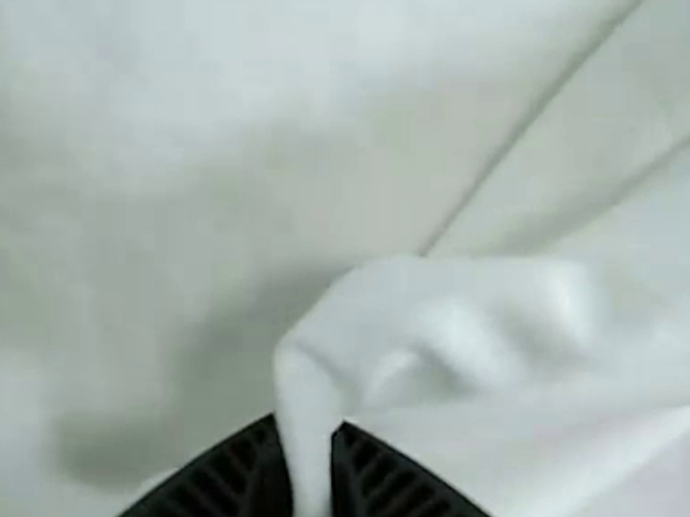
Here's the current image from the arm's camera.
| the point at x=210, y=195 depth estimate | 4.9 in |
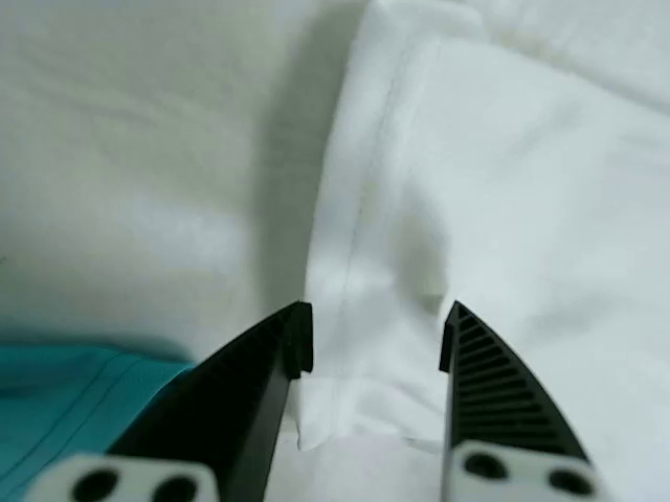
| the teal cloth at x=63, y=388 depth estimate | 6.3 in |
